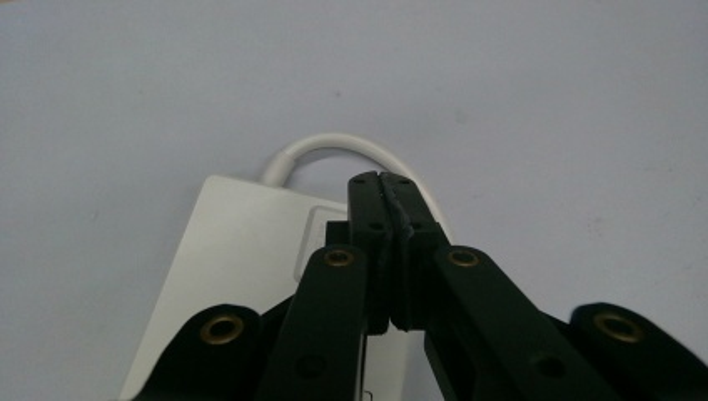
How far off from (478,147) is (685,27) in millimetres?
168

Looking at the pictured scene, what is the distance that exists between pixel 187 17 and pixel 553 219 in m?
0.214

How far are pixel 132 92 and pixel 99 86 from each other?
17 mm

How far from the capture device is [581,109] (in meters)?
0.193

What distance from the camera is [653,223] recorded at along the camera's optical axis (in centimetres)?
17.1

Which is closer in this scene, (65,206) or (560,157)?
(65,206)

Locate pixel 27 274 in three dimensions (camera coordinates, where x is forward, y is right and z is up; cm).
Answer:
(14.2, -12.9, -2.9)

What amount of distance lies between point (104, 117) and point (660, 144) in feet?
0.914

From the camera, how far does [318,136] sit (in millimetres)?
164

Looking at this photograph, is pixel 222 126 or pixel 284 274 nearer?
pixel 284 274

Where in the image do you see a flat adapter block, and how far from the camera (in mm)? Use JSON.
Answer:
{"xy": [251, 276], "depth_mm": 125}

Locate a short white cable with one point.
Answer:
[334,142]

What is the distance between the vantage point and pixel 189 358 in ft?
0.178

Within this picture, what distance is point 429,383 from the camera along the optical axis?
0.138 metres

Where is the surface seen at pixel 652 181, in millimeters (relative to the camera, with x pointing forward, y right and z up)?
(179, 148, 10)

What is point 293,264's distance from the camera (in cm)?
12.7

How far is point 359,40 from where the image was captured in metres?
0.198

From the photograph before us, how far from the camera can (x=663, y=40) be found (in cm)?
21.6

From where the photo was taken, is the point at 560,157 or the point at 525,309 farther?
the point at 560,157
